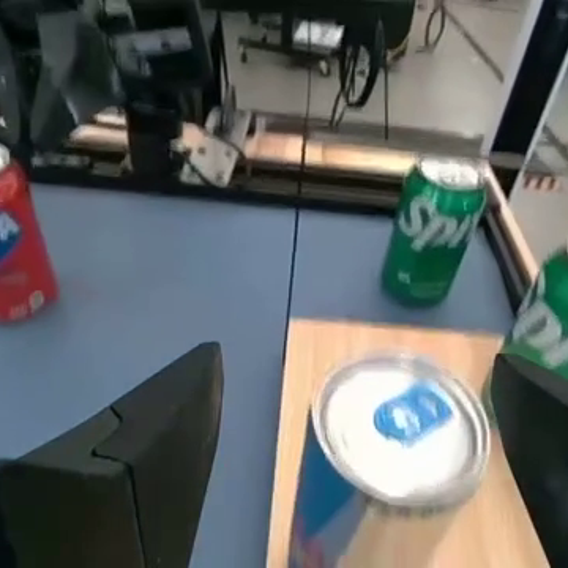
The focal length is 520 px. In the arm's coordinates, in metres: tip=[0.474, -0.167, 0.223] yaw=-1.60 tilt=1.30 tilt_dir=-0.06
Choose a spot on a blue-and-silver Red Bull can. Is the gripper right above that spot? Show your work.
Blue-and-silver Red Bull can: at (395, 455)
Going straight down, the gripper lands at: (339, 488)
Error right in the image ≈ 0.015 m
Error up in the image ≈ 0.008 m
Image right, in the arm's axes = (cos(yaw), sin(yaw)) = (cos(-1.60), sin(-1.60)) = (-0.029, -1.000)
Image up, in the arm's axes = (-sin(yaw), cos(yaw)) = (1.000, -0.029)
Move = error right × image right + error up × image up = 0.015 × (-0.029, -1.000) + 0.008 × (1.000, -0.029) = (0.008, -0.015) m
Target = tip + move = (0.474, -0.167) + (0.008, -0.015) = (0.482, -0.182) m
Length of the move = √(0.008² + (-0.015)²) = 0.017 m
Lined up (within 0.02 m)? 0.017 < 0.02, so yes
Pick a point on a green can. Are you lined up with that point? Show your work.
Green can: at (444, 198)
Going straight down, the gripper lands at: (339, 488)
Error right in the image ≈ 0.090 m
Error up in the image ≈ 0.267 m
Image right, in the arm's axes = (cos(yaw), sin(yaw)) = (cos(-1.60), sin(-1.60)) = (-0.029, -1.000)
Image up, in the arm's axes = (-sin(yaw), cos(yaw)) = (1.000, -0.029)
Move = error right × image right + error up × image up = 0.090 × (-0.029, -1.000) + 0.267 × (1.000, -0.029) = (0.264, -0.098) m
Target = tip + move = (0.474, -0.167) + (0.264, -0.098) = (0.738, -0.265) m
Length of the move = √(0.264² + (-0.098)²) = 0.282 m
Lined up (within 0.02 m)? 0.282 ≥ 0.02, so no
